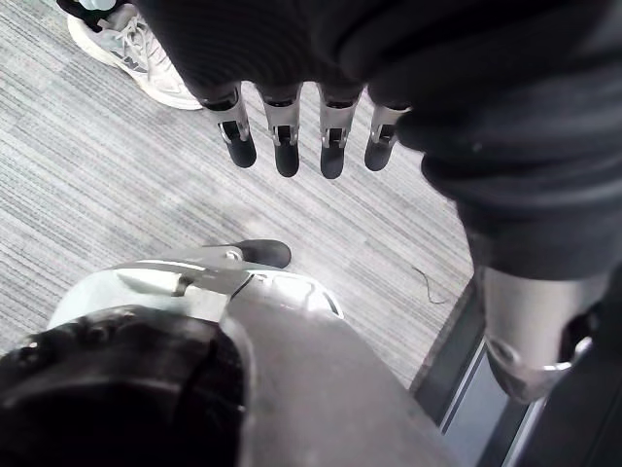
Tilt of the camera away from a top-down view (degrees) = 10°
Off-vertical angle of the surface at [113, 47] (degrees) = 85°
